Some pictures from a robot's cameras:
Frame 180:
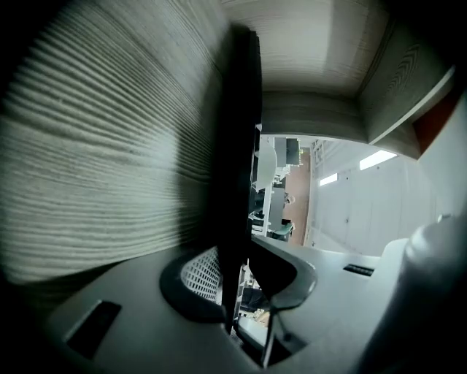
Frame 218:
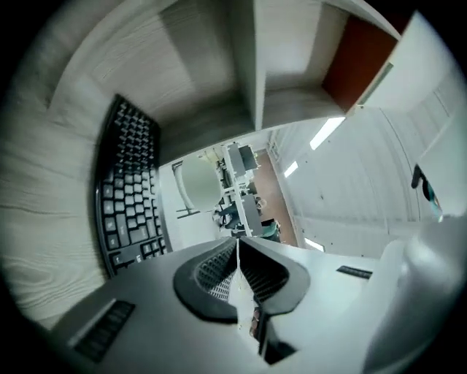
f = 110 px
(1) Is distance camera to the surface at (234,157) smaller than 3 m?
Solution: yes
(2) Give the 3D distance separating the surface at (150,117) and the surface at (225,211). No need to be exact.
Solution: Around 2.5 m.
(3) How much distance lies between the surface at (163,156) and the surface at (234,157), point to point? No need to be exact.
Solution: Straight line: 2.1 m.
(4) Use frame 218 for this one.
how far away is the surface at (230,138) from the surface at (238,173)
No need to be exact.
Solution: Around 1.9 m, point to point.
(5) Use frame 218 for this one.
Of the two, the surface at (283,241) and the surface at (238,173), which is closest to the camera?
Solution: That would be the surface at (238,173).
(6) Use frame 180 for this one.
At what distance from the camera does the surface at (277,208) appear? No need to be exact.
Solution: Depth: 1.9 m.
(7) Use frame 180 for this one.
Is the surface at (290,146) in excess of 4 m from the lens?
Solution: no
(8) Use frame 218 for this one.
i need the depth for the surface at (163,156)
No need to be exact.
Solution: Approximately 0.3 m.
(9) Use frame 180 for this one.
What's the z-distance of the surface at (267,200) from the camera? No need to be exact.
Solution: Close to 1.9 m.
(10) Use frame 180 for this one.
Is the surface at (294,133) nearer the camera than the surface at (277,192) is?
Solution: yes
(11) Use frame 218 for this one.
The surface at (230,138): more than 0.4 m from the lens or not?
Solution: no
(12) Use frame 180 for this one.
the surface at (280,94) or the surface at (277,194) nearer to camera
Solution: Pretty sure it's the surface at (280,94).
